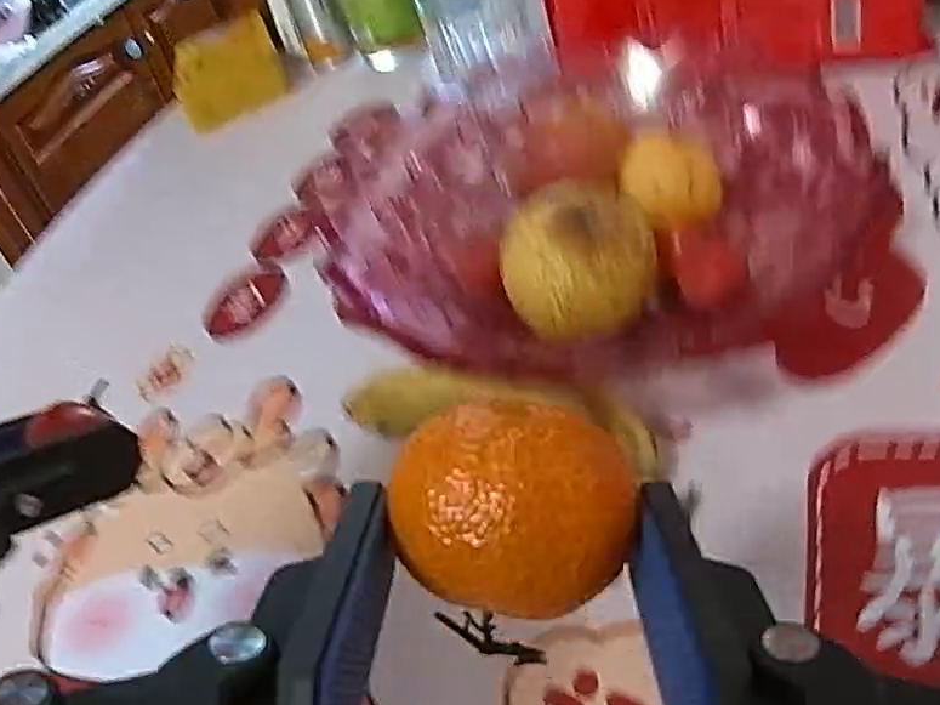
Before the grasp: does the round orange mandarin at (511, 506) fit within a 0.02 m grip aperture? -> no
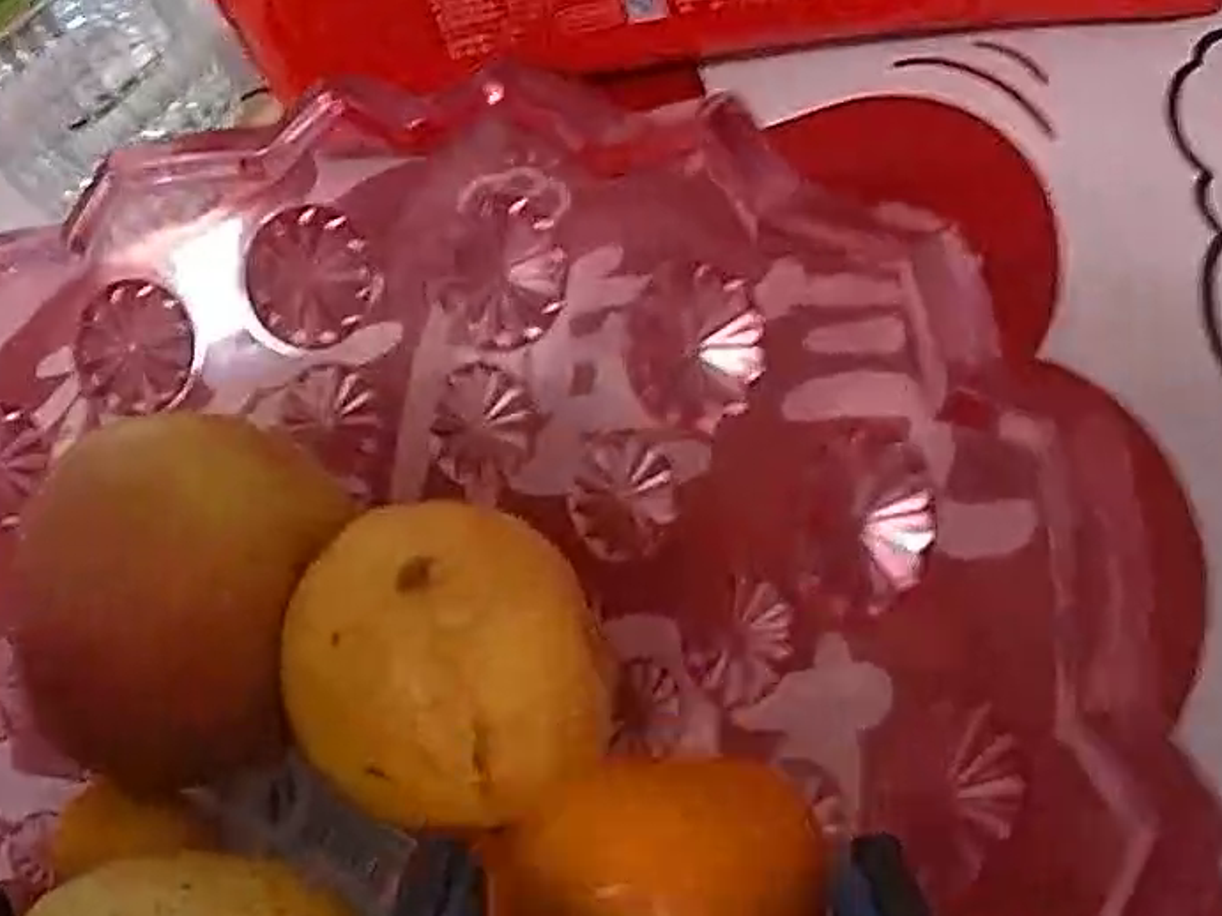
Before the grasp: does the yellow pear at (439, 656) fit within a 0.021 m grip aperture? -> no
